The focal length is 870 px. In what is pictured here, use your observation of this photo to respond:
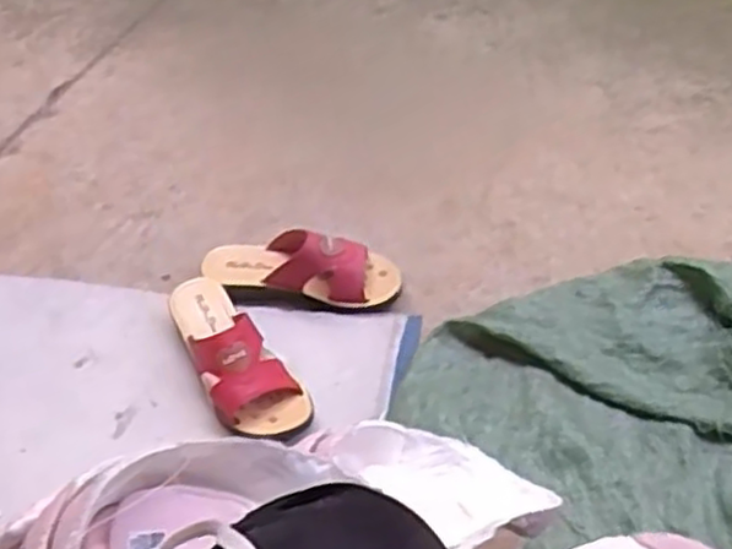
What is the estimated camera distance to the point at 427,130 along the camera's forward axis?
3.894 ft

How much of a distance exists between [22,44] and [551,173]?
0.899m

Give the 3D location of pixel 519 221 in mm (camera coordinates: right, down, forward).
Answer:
(192, -67, 1087)

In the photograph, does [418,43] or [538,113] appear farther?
[418,43]

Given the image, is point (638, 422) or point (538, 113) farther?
point (538, 113)

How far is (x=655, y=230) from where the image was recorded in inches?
41.11

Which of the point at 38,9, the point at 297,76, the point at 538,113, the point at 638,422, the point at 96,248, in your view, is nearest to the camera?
the point at 638,422

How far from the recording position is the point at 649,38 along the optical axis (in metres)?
1.334

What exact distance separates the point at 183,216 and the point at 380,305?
0.312 m

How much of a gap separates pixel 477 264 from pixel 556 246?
11.3 centimetres

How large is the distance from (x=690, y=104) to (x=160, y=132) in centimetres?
76.1

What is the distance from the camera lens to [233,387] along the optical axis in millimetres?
867

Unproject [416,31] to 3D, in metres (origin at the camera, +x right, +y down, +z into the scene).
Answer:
(0.079, -0.382, 1.363)

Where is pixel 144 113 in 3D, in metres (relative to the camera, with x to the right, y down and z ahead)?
(-0.331, -0.241, 1.295)

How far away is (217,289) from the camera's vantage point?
0.986 meters

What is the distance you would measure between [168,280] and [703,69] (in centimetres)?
83.6

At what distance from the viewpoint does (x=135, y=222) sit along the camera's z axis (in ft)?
3.645

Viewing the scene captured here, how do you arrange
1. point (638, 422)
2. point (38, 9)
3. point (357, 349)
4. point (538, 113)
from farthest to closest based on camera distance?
point (38, 9)
point (538, 113)
point (357, 349)
point (638, 422)

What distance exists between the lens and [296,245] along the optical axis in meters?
1.006

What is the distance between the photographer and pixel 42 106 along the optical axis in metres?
1.289

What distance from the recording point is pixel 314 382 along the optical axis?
0.944 metres

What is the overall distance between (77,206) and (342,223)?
13.87 inches

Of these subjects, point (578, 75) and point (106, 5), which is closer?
point (578, 75)
